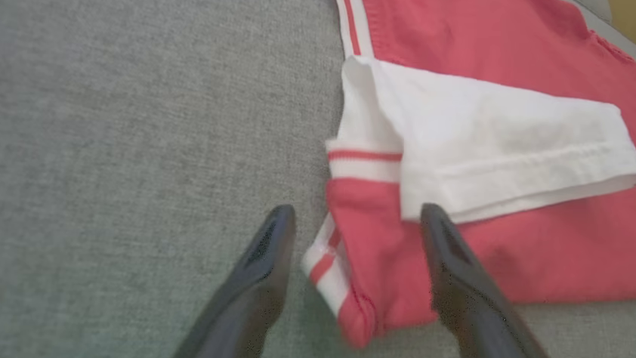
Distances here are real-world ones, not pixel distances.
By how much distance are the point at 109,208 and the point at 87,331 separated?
2.9cm

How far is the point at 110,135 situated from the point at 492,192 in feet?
0.444

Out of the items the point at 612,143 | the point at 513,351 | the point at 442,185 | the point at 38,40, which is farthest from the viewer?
the point at 612,143

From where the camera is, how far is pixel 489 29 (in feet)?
0.693

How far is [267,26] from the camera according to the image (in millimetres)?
148

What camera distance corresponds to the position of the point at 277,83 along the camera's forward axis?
0.449 ft

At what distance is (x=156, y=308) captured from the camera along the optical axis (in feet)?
0.308

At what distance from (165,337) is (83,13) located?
100mm

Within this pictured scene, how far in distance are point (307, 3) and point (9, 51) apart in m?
0.108

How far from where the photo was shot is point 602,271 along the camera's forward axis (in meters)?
0.165

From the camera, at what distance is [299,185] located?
0.123 meters

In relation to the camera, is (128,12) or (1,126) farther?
(128,12)

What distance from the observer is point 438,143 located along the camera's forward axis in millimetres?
142

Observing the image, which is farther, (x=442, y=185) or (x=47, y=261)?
(x=442, y=185)

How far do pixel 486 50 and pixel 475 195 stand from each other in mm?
104

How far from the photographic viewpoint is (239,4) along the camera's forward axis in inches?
5.80

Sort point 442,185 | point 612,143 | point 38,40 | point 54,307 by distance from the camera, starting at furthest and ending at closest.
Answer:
point 612,143, point 442,185, point 38,40, point 54,307

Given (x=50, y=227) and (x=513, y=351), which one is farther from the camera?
(x=50, y=227)

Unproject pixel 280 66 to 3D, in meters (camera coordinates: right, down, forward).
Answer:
(-0.014, -0.042, 0.141)

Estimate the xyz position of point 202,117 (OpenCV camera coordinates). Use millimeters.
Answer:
(-36, -19, 119)

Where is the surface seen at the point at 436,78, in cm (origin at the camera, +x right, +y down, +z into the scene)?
(5.3, -4.5, 16.1)

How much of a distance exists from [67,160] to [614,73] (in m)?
0.358

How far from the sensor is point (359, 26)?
0.556 ft
